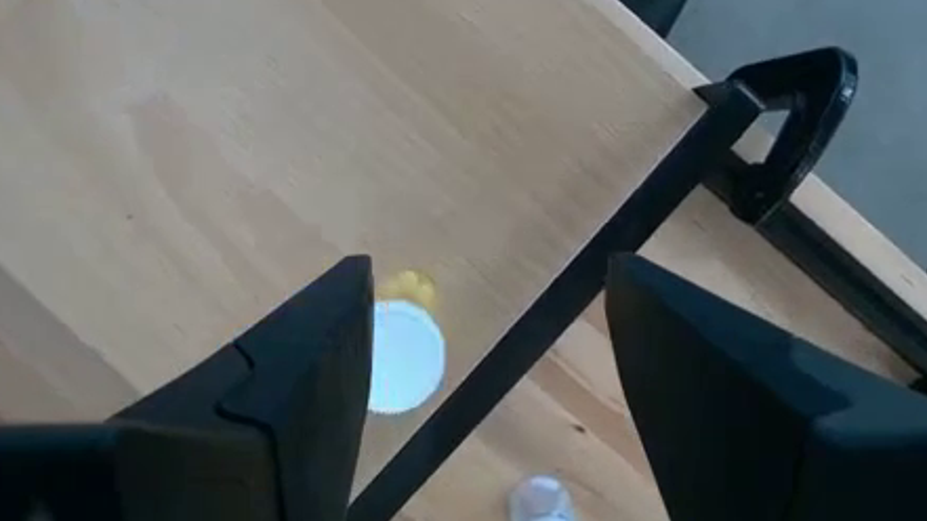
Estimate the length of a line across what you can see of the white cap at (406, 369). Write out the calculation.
Actual size ≈ 2.6 cm
Edge pixels: (404, 410), (411, 303)
Apparent size = √((411 − 404)² + (410 − 303)²) = 107 px
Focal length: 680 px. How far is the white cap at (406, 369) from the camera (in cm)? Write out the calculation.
Distance from the camera = focal length × actual size / apparent size = 680 × 2.6 / 107 = 16.5 cm
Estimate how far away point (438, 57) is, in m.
0.22
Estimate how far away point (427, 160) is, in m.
0.22
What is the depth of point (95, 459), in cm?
3.5
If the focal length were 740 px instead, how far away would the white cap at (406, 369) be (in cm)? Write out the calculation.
Distance from the camera = focal length × actual size / apparent size = 740 × 2.6 / 107 = 18.0 cm
